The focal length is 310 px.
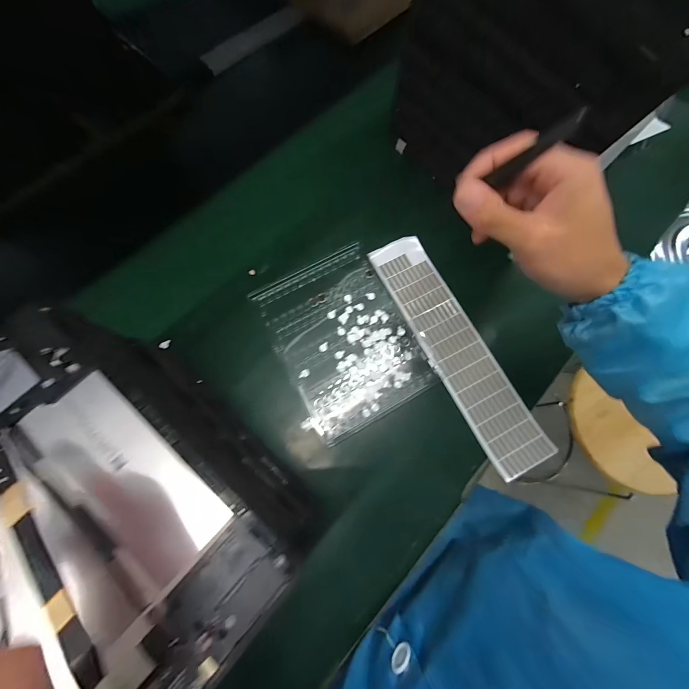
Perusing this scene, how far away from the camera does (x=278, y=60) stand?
55.4cm

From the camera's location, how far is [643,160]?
19.07 inches

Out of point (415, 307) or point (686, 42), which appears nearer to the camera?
point (686, 42)

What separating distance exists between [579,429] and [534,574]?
60.2 cm

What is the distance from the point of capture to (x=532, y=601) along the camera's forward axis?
0.204 meters

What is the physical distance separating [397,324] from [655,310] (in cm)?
23.1

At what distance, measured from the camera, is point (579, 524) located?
3.429 ft

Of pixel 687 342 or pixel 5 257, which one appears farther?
pixel 5 257

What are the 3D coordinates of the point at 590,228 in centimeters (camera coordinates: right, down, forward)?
(16.0, -7.6, 20.0)

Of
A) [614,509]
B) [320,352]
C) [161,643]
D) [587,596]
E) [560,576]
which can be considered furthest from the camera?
[614,509]

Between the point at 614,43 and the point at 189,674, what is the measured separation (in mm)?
465

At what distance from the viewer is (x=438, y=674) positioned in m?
0.206

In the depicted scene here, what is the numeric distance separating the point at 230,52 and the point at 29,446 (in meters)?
0.658

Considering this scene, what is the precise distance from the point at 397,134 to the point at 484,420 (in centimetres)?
41.8

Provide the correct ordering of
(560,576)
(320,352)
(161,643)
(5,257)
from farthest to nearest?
(5,257) → (320,352) → (560,576) → (161,643)

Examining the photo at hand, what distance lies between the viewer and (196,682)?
0.153 metres

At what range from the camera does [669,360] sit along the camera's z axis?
0.213 metres

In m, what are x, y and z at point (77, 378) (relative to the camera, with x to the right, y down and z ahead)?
(-0.169, 0.022, 0.194)

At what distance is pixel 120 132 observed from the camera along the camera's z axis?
47.2 centimetres

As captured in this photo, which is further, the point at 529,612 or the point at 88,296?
the point at 88,296

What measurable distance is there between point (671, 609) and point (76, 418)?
34.5 centimetres

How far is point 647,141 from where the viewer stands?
1.586 ft

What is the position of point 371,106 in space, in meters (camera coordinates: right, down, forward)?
(0.041, -0.361, 0.465)
